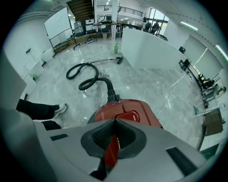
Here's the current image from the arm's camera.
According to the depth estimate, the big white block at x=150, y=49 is 22.0 in from the camera.
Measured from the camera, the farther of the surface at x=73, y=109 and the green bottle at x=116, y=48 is the green bottle at x=116, y=48.
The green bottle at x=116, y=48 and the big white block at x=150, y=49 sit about 30.2 in from each other.
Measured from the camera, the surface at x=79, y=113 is 19.9 in away.
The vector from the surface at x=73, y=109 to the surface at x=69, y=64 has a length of 42.2 in.
